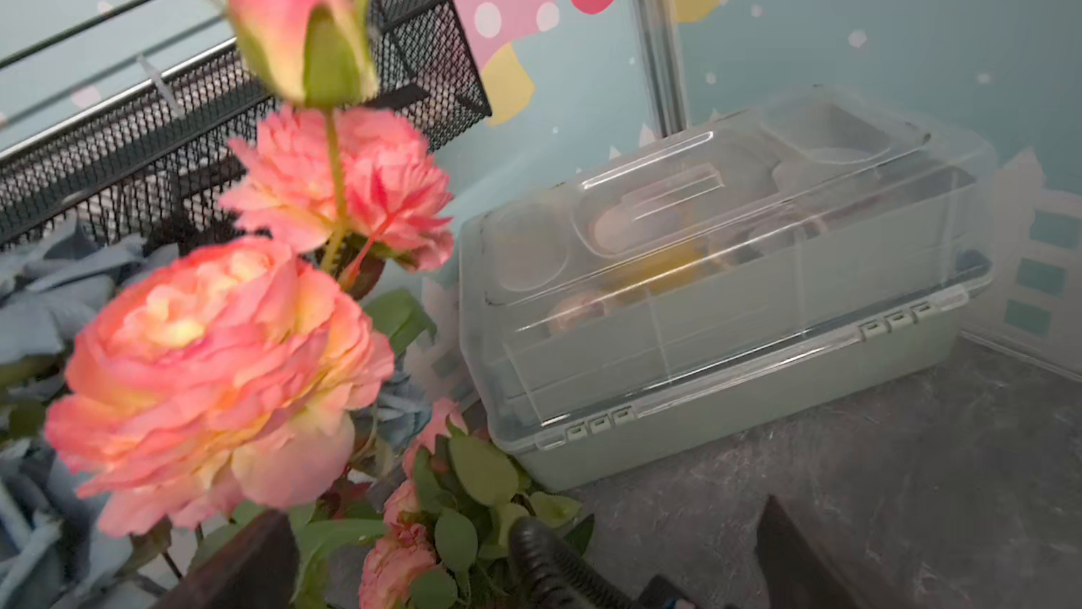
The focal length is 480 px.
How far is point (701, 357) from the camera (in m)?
0.378
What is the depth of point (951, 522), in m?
0.353
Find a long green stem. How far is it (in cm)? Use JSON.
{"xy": [330, 130], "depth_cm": 13.2}
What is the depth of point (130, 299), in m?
0.118
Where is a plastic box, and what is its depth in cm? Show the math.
Pixel: (799, 219)
Edge pixels: (467, 363), (991, 184)
Size in the image = sqrt((991 - 467)^2 + (363 - 184)^2) = 554 px
Physical size: about 39.5 cm
Distance = focal length * physical size / size in the image = 480 * 39.5 / 554 = 34.2 cm
